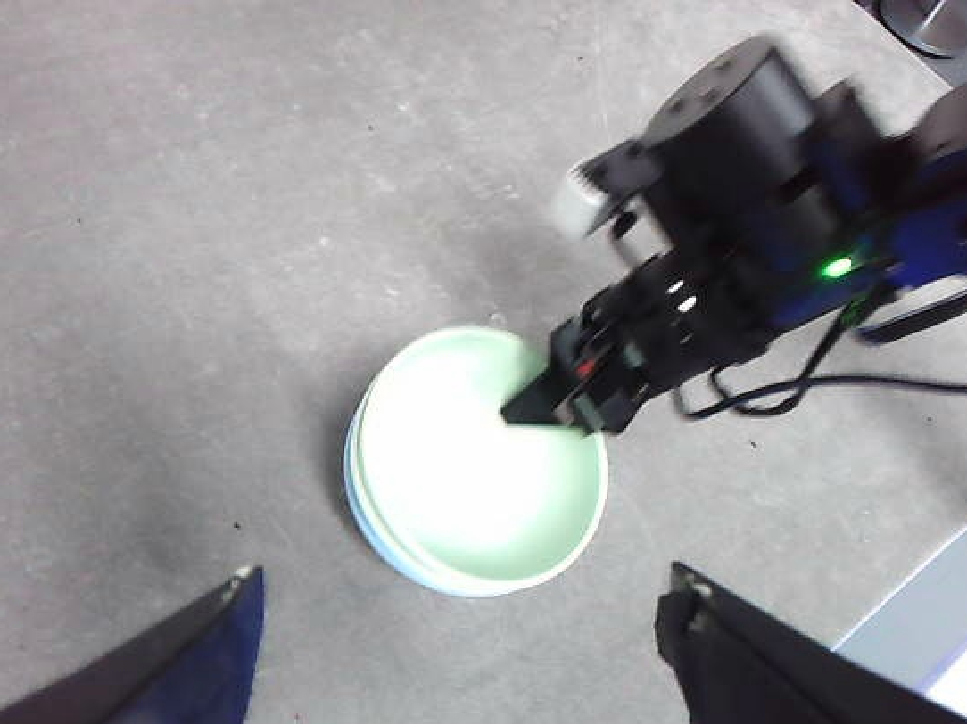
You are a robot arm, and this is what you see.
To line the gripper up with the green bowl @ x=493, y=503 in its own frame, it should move 17 millimeters to the right and 133 millimeters down.
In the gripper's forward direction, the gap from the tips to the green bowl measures 310 millimeters.
